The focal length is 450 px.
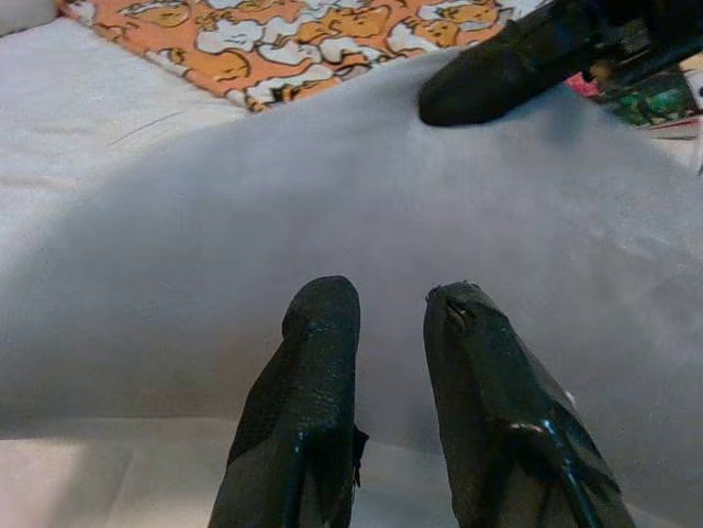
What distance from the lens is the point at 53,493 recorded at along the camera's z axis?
0.888ft

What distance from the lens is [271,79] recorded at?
666mm

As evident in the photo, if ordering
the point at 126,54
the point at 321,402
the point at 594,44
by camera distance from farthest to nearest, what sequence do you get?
the point at 126,54
the point at 594,44
the point at 321,402

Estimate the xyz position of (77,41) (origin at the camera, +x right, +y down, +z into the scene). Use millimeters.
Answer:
(-508, -414, 817)

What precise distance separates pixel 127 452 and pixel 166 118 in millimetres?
470

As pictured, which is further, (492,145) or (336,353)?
(492,145)

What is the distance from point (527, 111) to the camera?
196 millimetres

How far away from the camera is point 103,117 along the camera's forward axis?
2.020ft

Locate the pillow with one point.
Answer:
(330,188)

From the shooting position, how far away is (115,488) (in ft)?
0.893

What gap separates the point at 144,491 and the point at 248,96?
0.520m

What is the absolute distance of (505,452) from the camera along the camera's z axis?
0.061 metres

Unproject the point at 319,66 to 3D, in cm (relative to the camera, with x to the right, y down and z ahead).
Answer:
(-5.5, -31.0, 69.1)

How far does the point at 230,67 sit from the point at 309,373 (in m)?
0.737

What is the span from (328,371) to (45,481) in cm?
30.2

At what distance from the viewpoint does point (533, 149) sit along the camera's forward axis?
0.192 metres

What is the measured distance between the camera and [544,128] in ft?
0.634

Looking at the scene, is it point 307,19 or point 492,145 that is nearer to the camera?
point 492,145
